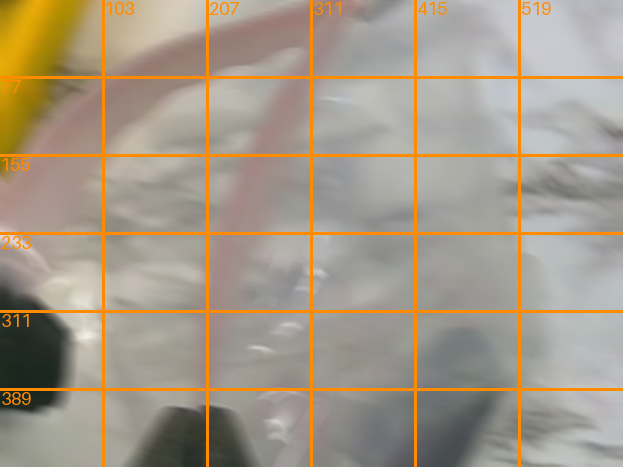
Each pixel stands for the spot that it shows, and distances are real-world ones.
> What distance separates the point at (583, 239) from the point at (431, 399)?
111 millimeters
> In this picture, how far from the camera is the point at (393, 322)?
408 millimeters
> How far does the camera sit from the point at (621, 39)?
441 millimeters
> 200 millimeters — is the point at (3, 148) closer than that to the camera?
No
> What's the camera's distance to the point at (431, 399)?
398 millimeters
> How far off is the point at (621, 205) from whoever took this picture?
417 millimeters
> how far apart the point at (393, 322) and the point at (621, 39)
190 millimeters
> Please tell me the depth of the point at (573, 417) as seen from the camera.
391 millimeters
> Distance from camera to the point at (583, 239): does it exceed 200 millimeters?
Yes
